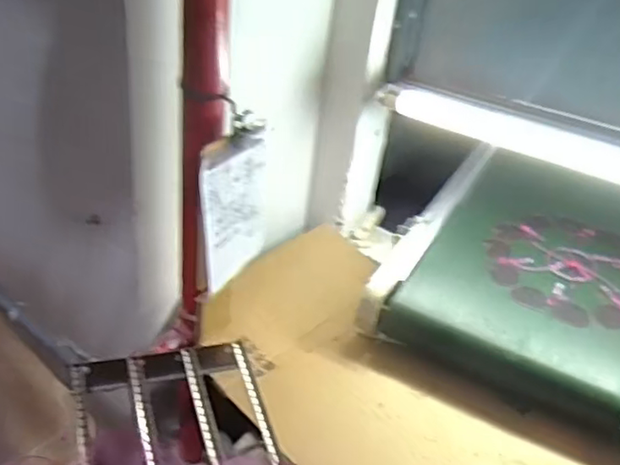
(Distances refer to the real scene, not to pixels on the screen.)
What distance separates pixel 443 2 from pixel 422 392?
119.4 cm

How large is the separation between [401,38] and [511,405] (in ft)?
2.103

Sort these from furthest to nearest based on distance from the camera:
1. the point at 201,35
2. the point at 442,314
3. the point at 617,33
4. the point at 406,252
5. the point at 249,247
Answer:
the point at 617,33 → the point at 406,252 → the point at 442,314 → the point at 249,247 → the point at 201,35

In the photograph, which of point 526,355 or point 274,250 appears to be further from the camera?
point 274,250

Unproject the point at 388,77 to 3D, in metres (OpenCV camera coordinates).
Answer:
(0.141, -0.280, 1.141)

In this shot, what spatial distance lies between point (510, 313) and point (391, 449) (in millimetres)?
307

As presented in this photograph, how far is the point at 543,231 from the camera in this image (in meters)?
1.155

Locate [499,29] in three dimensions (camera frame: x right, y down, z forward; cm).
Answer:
(50.6, -54.5, 172.0)

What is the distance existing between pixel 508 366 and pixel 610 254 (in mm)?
310

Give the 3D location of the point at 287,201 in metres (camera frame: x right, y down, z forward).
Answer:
(-0.047, -0.062, 1.253)

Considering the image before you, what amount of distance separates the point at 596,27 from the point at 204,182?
1.281 meters

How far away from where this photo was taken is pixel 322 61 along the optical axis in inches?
45.53

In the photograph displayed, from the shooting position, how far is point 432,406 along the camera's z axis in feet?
3.156

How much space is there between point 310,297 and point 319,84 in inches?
15.67

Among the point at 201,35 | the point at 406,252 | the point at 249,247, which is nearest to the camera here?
the point at 201,35

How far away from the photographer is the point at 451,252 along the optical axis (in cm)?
111.4

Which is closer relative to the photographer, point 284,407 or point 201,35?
point 201,35

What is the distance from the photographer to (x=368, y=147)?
124.0cm

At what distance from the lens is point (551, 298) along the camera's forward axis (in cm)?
105.3

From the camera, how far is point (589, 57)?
64.44 inches

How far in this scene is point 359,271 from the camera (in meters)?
1.220

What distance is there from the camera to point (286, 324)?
1096 millimetres

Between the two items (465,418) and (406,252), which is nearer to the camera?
(465,418)
